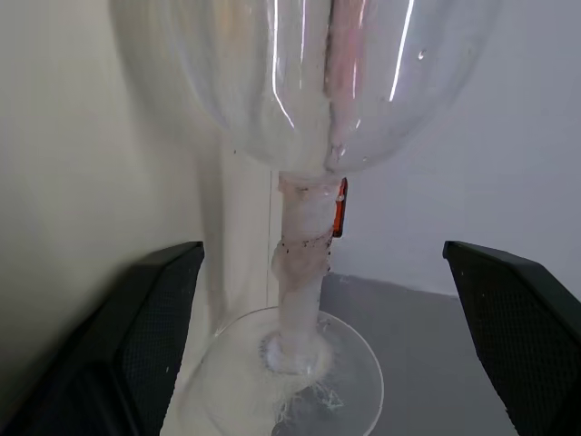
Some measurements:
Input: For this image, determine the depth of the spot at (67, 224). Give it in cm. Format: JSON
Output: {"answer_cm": 6.6}
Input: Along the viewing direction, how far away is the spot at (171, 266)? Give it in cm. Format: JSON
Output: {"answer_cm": 7.7}
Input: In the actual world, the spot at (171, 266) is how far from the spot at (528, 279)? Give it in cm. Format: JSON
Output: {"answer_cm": 7.4}
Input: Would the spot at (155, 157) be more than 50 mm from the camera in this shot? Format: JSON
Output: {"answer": true}
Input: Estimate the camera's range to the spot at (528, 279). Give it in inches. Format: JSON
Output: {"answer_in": 2.8}
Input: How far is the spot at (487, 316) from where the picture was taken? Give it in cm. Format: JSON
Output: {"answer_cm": 8.2}
